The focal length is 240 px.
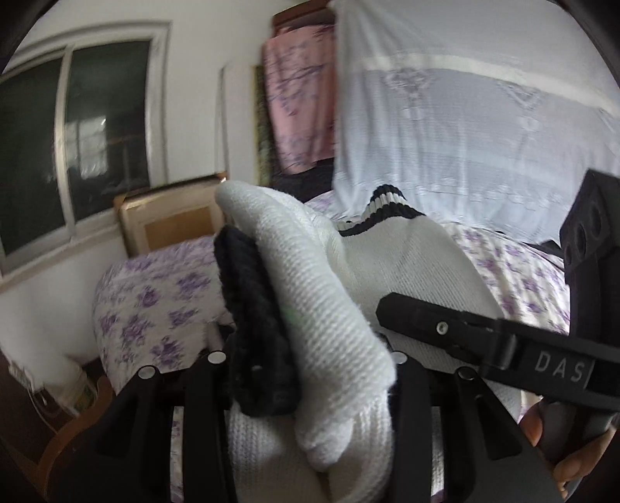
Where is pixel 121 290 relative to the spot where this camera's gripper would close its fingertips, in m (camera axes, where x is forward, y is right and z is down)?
(0.228, -0.365, 0.038)

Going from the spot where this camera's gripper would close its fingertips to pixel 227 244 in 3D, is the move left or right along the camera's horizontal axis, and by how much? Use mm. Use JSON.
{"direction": "left", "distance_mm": 32}

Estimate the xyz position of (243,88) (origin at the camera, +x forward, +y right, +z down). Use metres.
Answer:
(1.151, -0.388, -1.006)

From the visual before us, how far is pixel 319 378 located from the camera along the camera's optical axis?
6.2 centimetres

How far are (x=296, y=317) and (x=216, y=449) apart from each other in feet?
0.15

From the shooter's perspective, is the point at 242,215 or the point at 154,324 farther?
the point at 154,324

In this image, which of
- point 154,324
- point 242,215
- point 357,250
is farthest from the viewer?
point 154,324

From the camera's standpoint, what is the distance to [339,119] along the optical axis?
0.87 metres

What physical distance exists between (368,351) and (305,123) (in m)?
1.35

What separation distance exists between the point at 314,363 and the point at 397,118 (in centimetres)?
92.0

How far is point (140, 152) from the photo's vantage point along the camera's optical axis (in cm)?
99.3

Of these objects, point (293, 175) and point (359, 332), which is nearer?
point (359, 332)

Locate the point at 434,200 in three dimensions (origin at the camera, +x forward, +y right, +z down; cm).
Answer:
(77.9, 47.1, -19.7)

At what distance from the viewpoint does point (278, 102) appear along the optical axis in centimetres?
119.6

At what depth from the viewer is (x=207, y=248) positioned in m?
0.54

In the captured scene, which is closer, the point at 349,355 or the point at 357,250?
the point at 349,355

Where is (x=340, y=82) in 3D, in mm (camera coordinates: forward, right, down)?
(815, 143, -729)

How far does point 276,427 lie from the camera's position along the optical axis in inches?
2.43

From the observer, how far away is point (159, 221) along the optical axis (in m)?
1.09

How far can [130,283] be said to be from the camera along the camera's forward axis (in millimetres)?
383

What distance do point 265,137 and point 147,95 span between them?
2.639ft

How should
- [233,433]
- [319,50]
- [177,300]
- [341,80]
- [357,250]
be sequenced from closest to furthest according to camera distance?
[233,433] → [357,250] → [177,300] → [341,80] → [319,50]

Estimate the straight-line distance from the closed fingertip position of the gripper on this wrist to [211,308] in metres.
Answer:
0.26

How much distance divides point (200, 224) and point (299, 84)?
3.223 feet

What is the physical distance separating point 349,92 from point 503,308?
914 mm

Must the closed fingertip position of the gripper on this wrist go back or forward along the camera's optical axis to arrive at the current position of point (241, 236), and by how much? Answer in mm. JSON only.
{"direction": "back", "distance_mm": 35}

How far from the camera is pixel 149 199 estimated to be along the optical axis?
102.3cm
